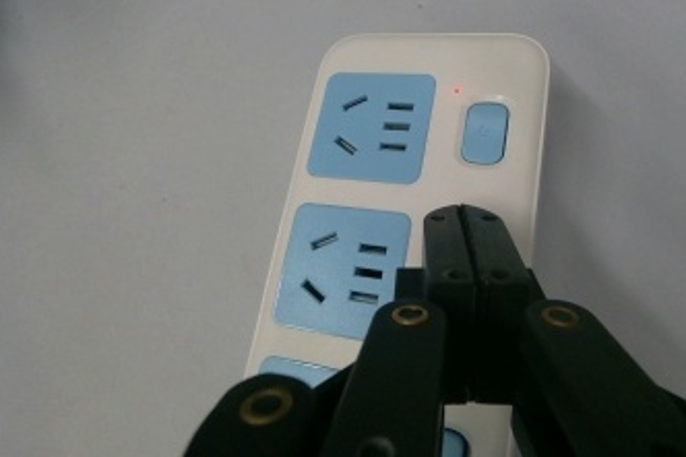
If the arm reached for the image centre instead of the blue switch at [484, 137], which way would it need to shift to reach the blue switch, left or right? right
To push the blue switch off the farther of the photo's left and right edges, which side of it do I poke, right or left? right
